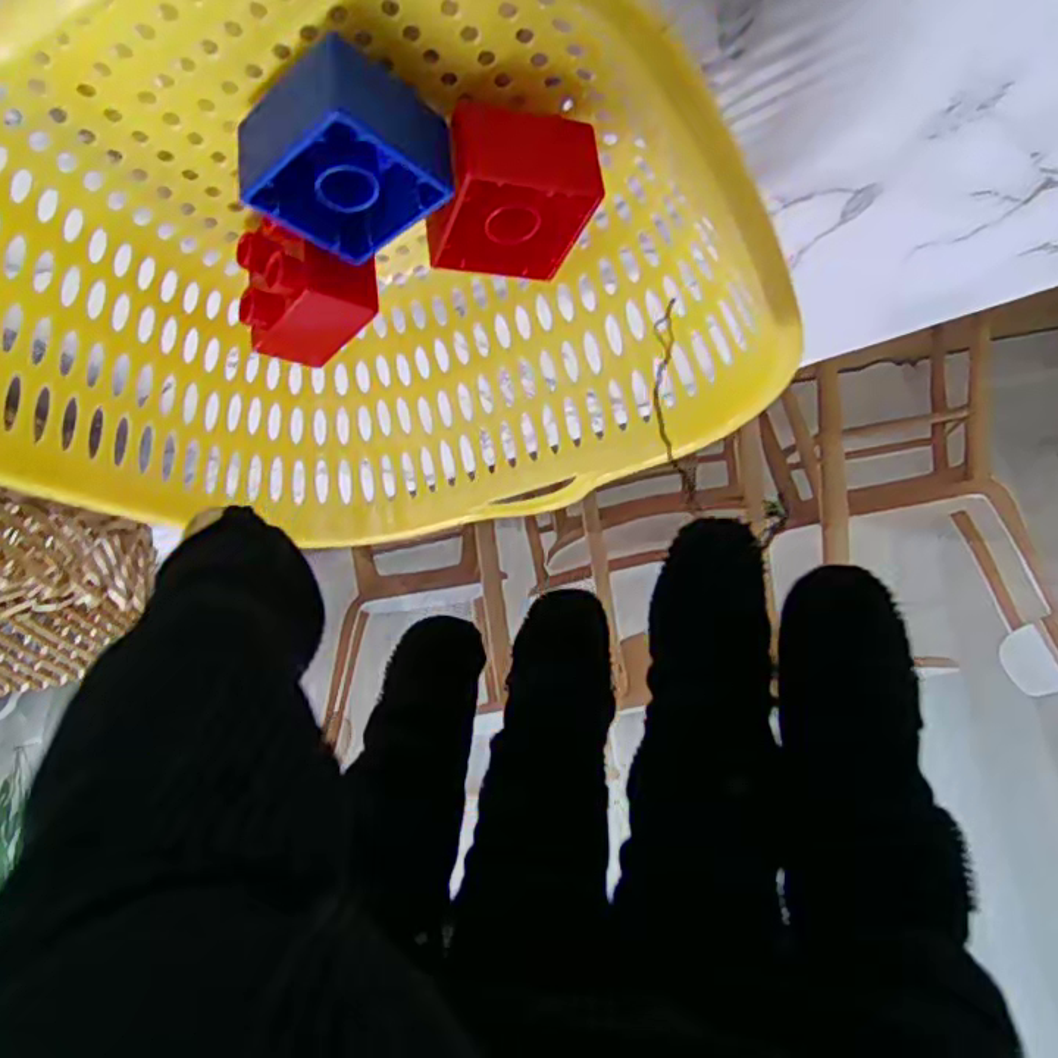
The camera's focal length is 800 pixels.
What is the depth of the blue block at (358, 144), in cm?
15.8
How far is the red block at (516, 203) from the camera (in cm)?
16.9
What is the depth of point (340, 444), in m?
0.240
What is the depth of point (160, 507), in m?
0.206
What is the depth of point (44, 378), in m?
0.182
